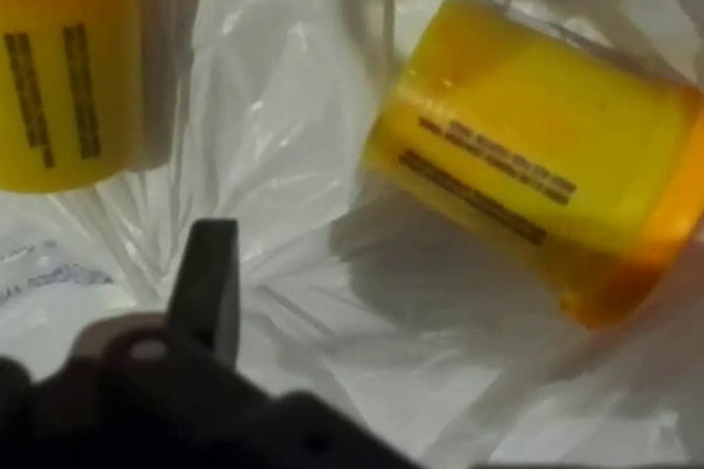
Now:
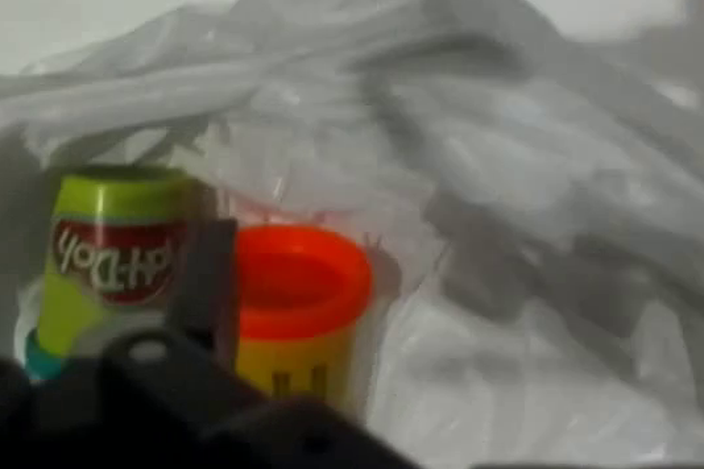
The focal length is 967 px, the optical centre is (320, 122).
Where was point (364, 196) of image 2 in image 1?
out of view
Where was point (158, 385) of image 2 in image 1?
on the gripper
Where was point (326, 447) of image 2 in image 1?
on the gripper
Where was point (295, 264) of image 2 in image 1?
out of view
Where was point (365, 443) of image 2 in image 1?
on the gripper
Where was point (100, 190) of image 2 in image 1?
out of view
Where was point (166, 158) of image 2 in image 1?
out of view
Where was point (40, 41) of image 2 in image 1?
out of view
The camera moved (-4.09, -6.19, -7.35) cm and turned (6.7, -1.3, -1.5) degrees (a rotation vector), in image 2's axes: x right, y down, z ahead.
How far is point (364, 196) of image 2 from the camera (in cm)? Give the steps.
Match in image 1: out of view, so can't triangulate
Estimated depth ≈ 25.8 cm
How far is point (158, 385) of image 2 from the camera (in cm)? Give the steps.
Match in image 1: it moves with the camera, so can't triangulate
Estimated depth ≈ 10.8 cm
